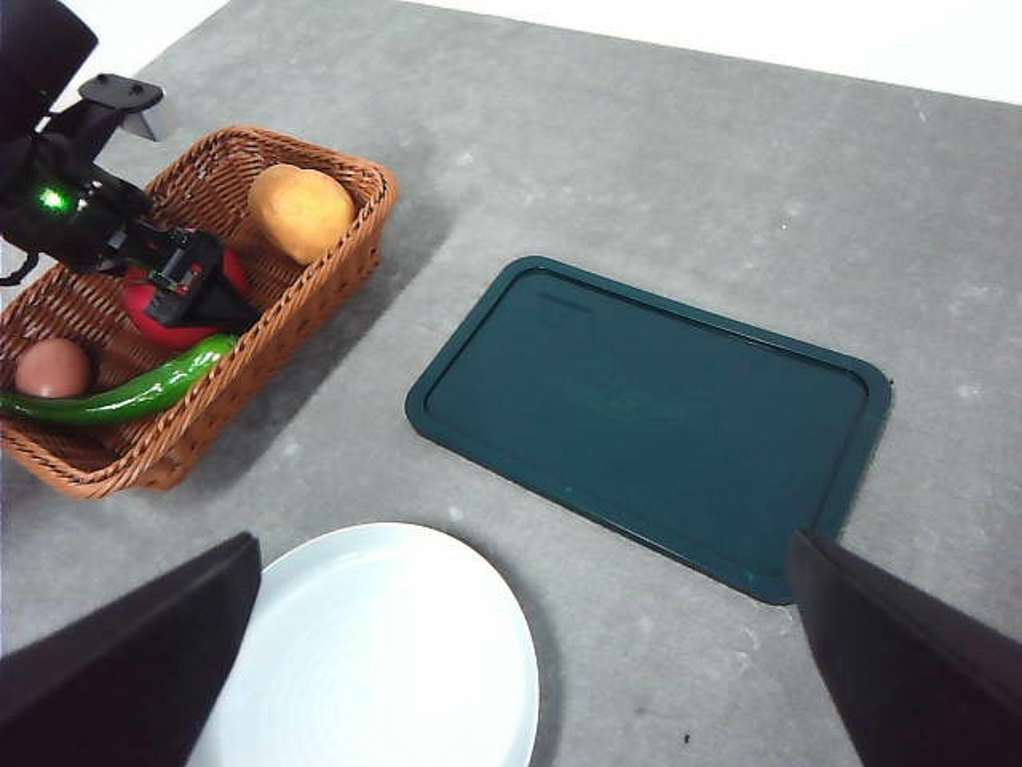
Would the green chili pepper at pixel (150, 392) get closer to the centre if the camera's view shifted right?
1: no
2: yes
1
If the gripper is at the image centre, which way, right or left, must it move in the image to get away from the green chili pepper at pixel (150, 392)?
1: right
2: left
1
